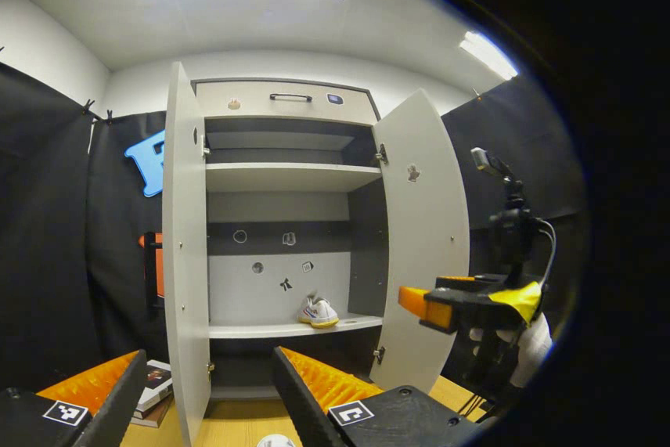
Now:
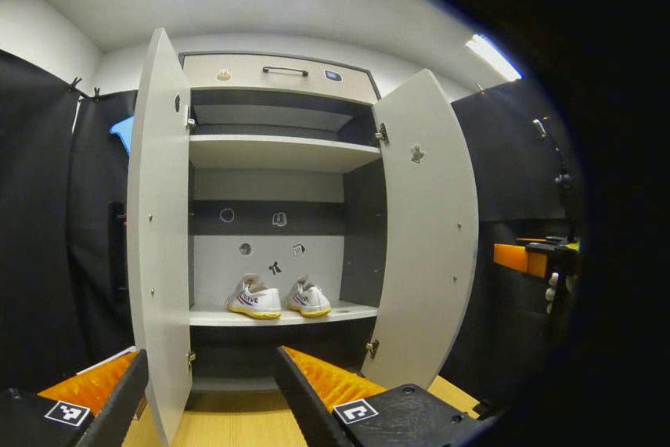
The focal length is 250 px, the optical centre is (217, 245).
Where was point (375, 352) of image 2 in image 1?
[381, 358]
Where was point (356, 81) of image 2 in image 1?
[356, 103]
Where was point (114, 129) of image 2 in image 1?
[128, 152]
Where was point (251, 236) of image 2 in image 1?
[263, 255]
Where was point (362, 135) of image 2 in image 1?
[364, 155]
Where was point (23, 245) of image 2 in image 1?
[45, 263]
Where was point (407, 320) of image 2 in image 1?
[409, 328]
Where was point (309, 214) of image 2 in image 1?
[317, 232]
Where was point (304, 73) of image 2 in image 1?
[307, 98]
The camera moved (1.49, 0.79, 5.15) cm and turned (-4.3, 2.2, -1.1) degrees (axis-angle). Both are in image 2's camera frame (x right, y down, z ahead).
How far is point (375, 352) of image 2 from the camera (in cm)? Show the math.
In image 1: (381, 358)
Lens distortion: too large to triangulate
Depth: about 45.3 cm
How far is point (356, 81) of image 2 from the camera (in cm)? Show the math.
In image 1: (356, 103)
Lens distortion: too large to triangulate
Depth: about 44.5 cm
